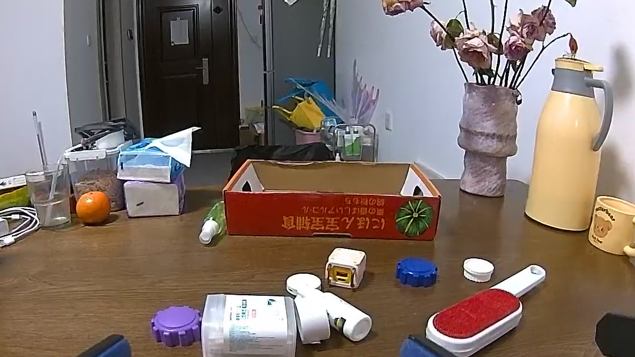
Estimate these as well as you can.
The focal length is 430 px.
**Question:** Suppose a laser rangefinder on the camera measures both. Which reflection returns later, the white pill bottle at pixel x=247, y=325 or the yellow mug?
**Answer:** the yellow mug

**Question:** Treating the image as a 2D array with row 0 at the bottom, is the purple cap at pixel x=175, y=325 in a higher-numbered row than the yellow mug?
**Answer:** no

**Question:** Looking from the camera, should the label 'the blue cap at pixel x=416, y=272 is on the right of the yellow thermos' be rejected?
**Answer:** yes

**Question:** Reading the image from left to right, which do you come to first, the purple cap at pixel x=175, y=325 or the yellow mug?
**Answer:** the purple cap

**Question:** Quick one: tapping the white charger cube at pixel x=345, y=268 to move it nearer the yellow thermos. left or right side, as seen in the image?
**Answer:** left

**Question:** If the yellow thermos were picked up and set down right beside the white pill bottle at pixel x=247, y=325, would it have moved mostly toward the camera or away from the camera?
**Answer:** toward the camera

